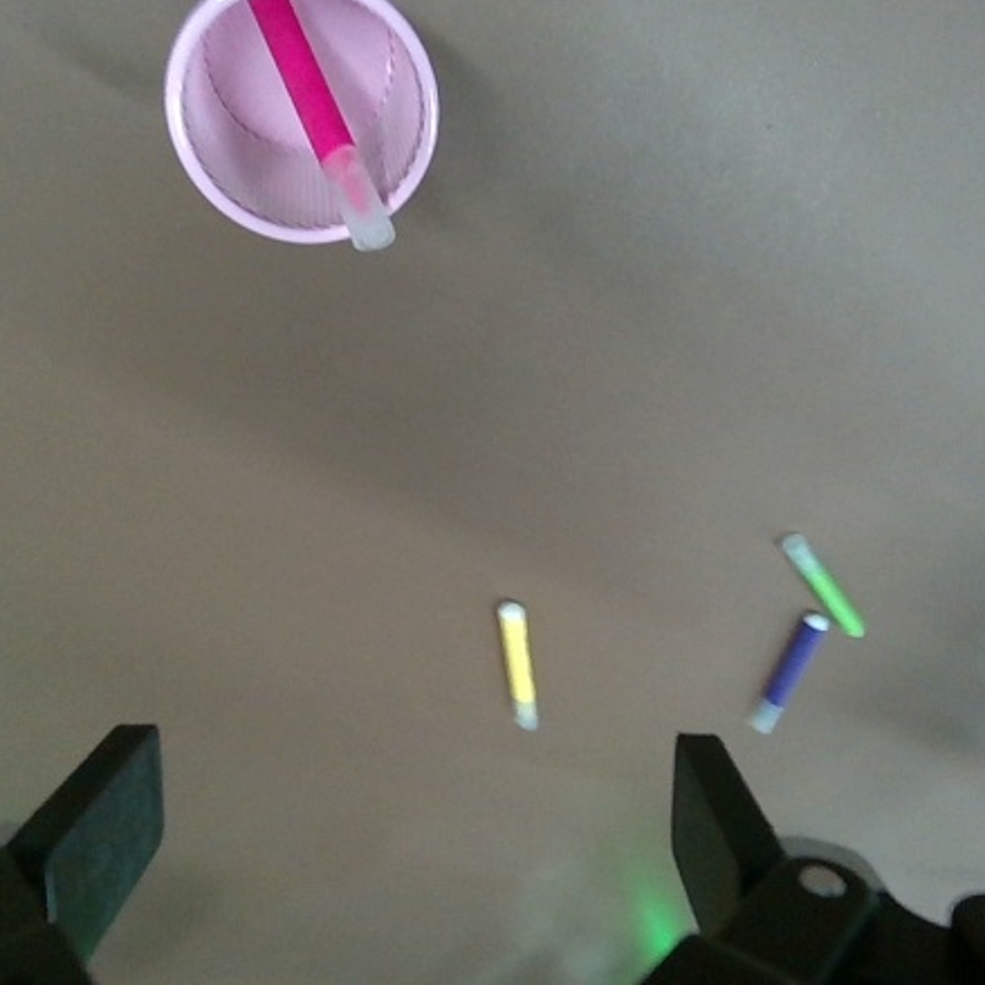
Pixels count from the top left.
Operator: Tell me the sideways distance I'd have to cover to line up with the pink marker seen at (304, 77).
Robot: left: 5.1 cm
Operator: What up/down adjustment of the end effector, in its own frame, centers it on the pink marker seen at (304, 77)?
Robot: up: 18.7 cm
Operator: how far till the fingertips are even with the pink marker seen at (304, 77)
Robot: 16.9 cm
